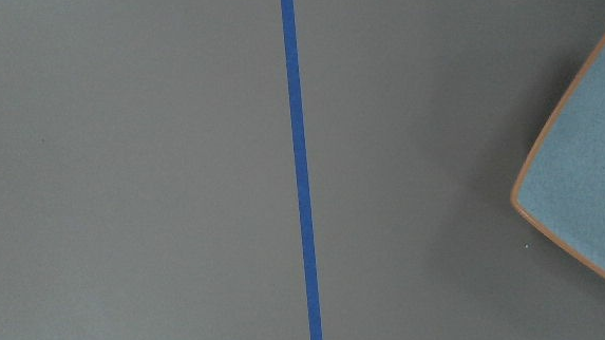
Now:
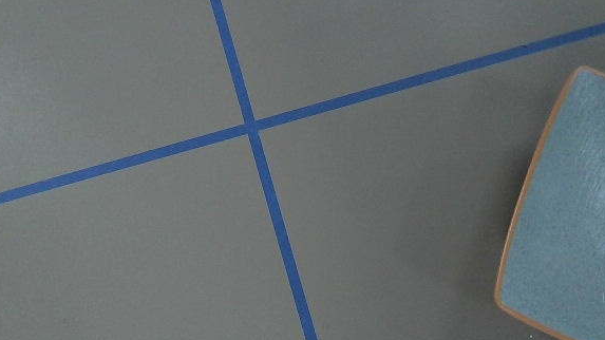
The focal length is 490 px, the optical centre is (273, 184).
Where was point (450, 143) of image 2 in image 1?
[497, 30]
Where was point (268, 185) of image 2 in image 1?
[290, 37]
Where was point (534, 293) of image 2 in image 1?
[550, 199]
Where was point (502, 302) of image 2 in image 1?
[517, 201]
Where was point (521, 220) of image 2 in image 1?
[557, 121]
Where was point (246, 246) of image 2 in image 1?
[254, 100]
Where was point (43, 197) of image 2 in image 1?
[34, 0]
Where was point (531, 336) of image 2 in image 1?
[526, 246]
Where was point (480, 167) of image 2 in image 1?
[522, 64]
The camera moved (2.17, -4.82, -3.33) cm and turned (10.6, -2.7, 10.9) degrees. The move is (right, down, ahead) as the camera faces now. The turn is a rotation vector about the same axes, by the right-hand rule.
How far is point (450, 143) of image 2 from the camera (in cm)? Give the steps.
In image 1: (497, 30)
Lens distortion: small
Corrected for the turn = (497, 30) rotated by (-10.6, 2.7, -10.9) degrees = (490, 82)
Disparity in y = 82 - 143 = -61 px
Pixels from centre = 82 - 184 = -102 px
Depth = (focal length * move down - pixels from centre * move ahead) / disparity = (490 * (-4.82) - (-102) * (-3.33)) / (-61) = (-2361.8 - 339.66) / (-61) = -2701.46 / (-61) = 44.3 cm
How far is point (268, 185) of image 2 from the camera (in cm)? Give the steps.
In image 1: (290, 37)
Lens distortion: small
Corrected for the turn = (290, 37) rotated by (-10.6, 2.7, -10.9) degrees = (293, 128)
Disparity in y = 128 - 185 = -57 px
Pixels from centre = 128 - 184 = -56 px
Depth = (focal length * move down - pixels from centre * move ahead) / disparity = (490 * (-4.82) - (-56) * (-3.33)) / (-57) = (-2361.8 - 186.48) / (-57) = -2548.28 / (-57) = 44.7 cm
